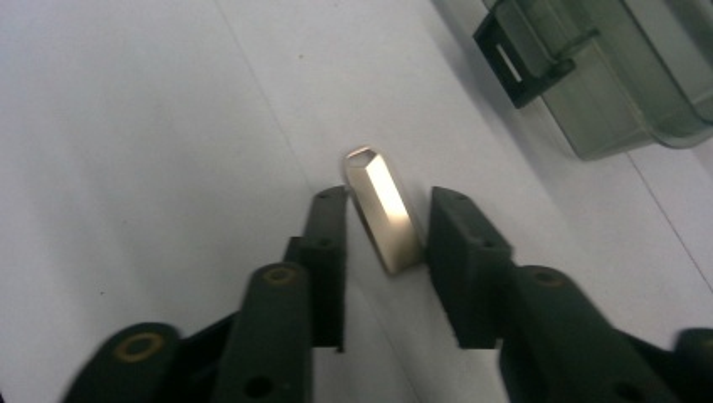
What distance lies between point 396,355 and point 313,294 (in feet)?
0.162

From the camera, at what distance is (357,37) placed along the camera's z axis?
0.386ft

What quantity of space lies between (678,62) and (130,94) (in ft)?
0.574

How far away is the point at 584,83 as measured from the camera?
9.0cm

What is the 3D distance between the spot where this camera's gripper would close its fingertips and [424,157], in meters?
0.024

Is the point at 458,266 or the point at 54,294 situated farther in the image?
the point at 54,294

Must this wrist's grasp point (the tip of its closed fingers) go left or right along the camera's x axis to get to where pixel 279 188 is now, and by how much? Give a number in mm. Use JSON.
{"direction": "left", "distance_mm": 32}

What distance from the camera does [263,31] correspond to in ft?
0.388

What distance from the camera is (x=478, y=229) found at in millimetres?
76

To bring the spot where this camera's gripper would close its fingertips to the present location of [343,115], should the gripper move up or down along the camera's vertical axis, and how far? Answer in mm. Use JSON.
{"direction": "up", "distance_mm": 34}

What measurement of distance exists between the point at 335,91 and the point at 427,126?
0.031 metres

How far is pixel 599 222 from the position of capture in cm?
11.1

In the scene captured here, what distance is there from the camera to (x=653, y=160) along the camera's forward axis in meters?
0.113

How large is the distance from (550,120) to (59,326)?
16.4cm

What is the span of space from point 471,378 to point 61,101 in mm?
154

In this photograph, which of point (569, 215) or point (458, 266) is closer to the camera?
point (458, 266)

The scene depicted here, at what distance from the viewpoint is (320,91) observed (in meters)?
0.116

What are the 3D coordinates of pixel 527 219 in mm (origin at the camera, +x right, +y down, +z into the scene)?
(52, 6, 112)

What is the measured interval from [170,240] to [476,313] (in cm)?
9.1

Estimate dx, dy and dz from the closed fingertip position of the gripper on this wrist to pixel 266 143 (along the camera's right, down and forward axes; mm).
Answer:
(-37, -25, 2)

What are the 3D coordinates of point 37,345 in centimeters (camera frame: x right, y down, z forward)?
(-9.6, 4.4, 11.0)

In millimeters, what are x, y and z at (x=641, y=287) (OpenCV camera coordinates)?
(86, 26, 109)

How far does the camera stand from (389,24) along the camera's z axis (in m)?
0.118

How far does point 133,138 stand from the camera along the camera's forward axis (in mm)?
115

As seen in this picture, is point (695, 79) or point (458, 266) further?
point (695, 79)
